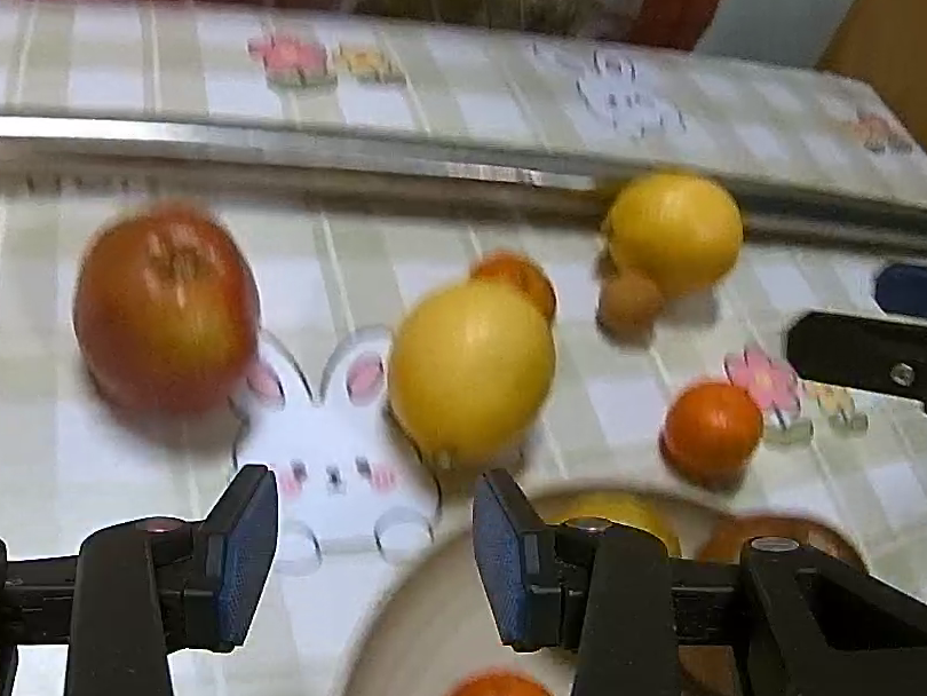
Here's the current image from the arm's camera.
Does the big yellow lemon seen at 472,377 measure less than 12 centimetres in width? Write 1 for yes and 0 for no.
1
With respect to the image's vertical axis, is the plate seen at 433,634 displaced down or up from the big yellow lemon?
down
